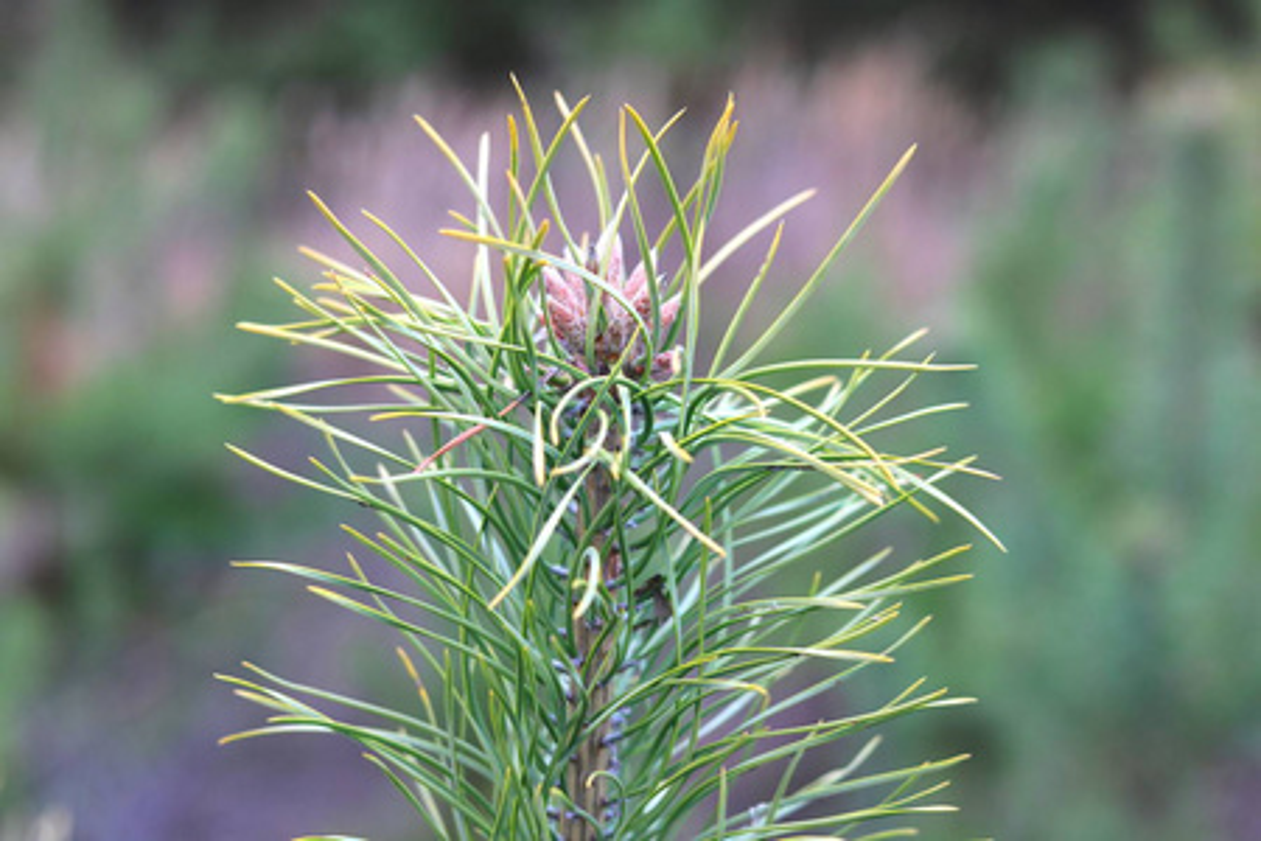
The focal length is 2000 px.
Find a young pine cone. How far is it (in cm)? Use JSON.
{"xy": [609, 315], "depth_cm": 26.4}
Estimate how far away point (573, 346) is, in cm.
26.6
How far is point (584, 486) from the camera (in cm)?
26.4
